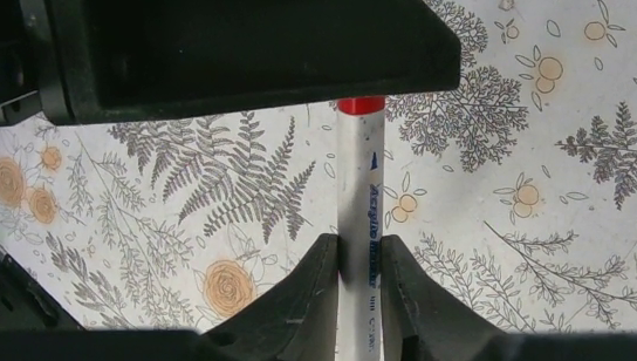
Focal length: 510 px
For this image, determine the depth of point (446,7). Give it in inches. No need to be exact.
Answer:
~10 inches.
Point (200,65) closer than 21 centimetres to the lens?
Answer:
Yes.
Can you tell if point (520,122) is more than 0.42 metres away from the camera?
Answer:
No.
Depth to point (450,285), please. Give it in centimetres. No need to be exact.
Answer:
~26 centimetres.
